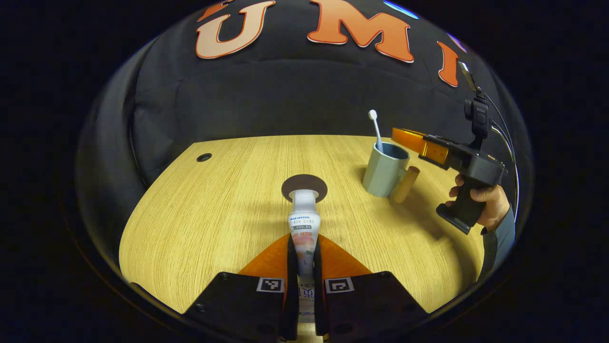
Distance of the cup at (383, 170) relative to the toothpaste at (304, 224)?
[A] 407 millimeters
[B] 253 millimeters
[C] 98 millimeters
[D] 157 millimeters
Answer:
[B]
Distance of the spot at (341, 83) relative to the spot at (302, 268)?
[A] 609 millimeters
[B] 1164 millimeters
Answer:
[A]
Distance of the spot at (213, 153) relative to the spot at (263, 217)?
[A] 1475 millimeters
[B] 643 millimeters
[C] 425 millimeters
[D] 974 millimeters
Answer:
[C]
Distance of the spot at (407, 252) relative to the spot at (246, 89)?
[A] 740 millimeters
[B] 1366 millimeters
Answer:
[A]
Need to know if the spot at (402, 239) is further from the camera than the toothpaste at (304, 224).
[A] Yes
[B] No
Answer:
[A]
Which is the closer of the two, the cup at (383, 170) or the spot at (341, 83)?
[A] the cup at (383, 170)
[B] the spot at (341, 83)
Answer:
[A]
